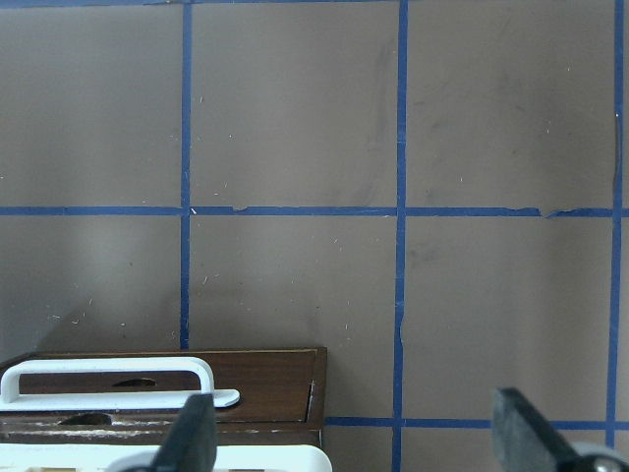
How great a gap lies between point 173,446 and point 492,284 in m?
0.459

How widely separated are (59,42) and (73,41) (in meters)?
0.016

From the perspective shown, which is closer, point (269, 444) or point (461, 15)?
point (269, 444)

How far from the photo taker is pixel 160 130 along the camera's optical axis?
0.517m

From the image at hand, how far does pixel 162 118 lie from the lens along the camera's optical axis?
0.517m

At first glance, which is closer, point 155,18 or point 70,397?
point 70,397

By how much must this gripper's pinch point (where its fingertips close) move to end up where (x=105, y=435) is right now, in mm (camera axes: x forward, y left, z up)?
(149, 155, -77)

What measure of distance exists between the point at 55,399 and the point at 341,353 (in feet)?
0.927

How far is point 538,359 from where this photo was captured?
1.673ft

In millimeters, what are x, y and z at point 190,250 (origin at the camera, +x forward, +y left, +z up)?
(519, 143, -14)

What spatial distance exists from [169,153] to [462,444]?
0.467 m

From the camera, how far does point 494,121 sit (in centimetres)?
50.4

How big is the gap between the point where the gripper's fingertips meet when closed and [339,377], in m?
0.371

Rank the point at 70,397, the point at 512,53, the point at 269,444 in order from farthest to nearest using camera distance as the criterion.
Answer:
the point at 512,53 → the point at 70,397 → the point at 269,444

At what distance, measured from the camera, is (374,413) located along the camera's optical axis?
1.697ft

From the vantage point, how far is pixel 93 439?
1.014 feet

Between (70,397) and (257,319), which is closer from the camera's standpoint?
(70,397)

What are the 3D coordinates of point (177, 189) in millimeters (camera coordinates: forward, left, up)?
(518, 157, 55)

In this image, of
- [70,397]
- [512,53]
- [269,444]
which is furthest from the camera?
[512,53]

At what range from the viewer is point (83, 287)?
52.4 cm

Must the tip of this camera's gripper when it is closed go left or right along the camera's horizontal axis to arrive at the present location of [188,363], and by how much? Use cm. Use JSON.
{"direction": "left", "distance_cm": 12.1}

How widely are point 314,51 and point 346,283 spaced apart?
0.261 m

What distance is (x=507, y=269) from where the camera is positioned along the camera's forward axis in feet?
1.668

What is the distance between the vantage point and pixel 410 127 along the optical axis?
50.7cm

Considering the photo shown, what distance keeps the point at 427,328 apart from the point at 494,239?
0.410ft

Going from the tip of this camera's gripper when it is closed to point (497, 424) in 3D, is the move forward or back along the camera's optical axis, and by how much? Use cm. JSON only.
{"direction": "back", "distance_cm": 2.0}

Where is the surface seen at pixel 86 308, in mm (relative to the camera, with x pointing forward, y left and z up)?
(525, 263, -81)
